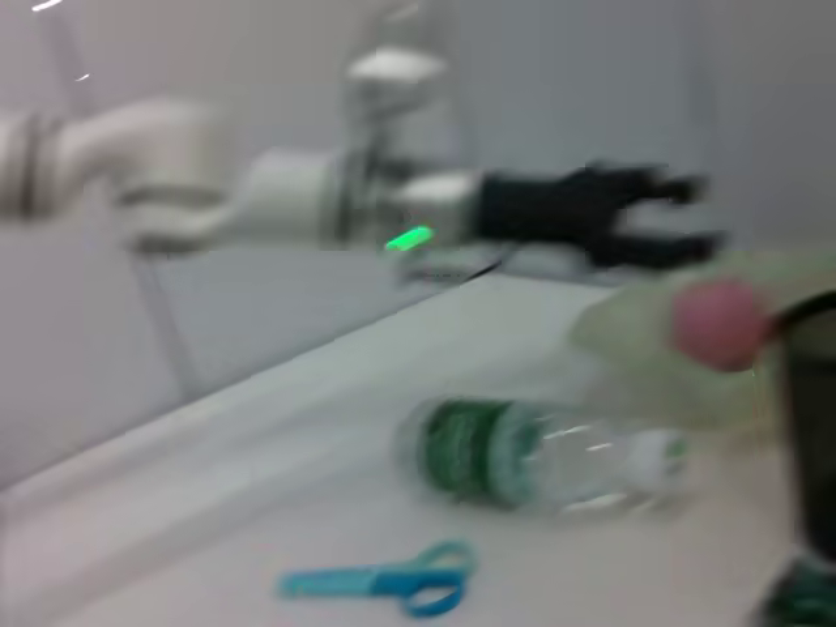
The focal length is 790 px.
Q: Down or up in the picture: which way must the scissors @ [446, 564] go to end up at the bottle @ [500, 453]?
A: up
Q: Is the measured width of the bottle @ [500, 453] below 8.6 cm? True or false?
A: true
